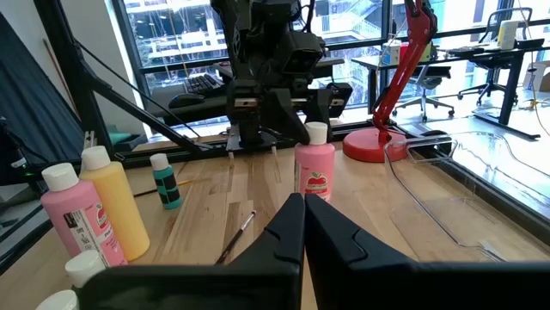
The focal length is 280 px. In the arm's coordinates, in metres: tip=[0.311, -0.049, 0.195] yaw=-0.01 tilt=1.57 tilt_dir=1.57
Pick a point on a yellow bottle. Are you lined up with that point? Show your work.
Yellow bottle: pixel (104, 172)
Spot straight below the gripper: below the image
Error right in the image: about -0.240 m
Error up in the image: about 0.219 m
Image right, in the arm's axes = (cos(yaw), sin(yaw)) = (cos(-0.01), sin(-0.01)) = (1.000, -0.010)
Image up, in the arm's axes = (-sin(yaw), cos(yaw)) = (0.010, 1.000)
Move = error right * image right + error up * image up = -0.240 * (1.000, -0.010) + 0.219 * (0.010, 1.000) = (-0.238, 0.221) m
Target = tip + move = (0.311, -0.049) + (-0.238, 0.221) = (0.073, 0.172) m
Distance to move = sqrt((-0.238)^2 + 0.221^2) = 0.325 m
Lined up (within 0.02 m)? 0.325 >= 0.02, so no
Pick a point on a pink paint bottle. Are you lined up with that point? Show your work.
Pink paint bottle: pixel (314, 155)
Spot straight below the gripper: below the image
Error right in the image: about 0.021 m
Error up in the image: about 0.212 m
Image right, in the arm's axes = (cos(yaw), sin(yaw)) = (cos(-0.01), sin(-0.01)) = (1.000, -0.010)
Image up, in the arm's axes = (-sin(yaw), cos(yaw)) = (0.010, 1.000)
Move = error right * image right + error up * image up = 0.021 * (1.000, -0.010) + 0.212 * (0.010, 1.000) = (0.023, 0.212) m
Target = tip + move = (0.311, -0.049) + (0.023, 0.212) = (0.334, 0.163) m
Distance to move = sqrt(0.023^2 + 0.212^2) = 0.213 m
Lined up (within 0.02 m)? 0.213 >= 0.02, so no
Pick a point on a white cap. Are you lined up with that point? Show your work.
White cap: pixel (60, 176)
Spot straight below the gripper: below the image
Error right in the image: about -0.253 m
Error up in the image: about 0.171 m
Image right, in the arm's axes = (cos(yaw), sin(yaw)) = (cos(-0.01), sin(-0.01)) = (1.000, -0.010)
Image up, in the arm's axes = (-sin(yaw), cos(yaw)) = (0.010, 1.000)
Move = error right * image right + error up * image up = -0.253 * (1.000, -0.010) + 0.171 * (0.010, 1.000) = (-0.251, 0.174) m
Target = tip + move = (0.311, -0.049) + (-0.251, 0.174) = (0.060, 0.125) m
Distance to move = sqrt((-0.251)^2 + 0.174^2) = 0.305 m
Lined up (within 0.02 m)? 0.305 >= 0.02, so no
